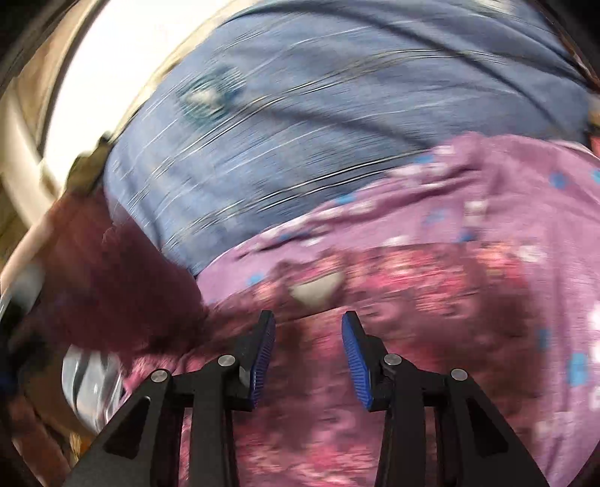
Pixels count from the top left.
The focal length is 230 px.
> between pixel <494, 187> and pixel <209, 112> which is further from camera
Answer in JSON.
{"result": "pixel <209, 112>"}
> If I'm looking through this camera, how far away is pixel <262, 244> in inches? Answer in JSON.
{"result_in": 14.2}
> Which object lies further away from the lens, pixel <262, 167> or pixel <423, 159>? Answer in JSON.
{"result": "pixel <262, 167>"}
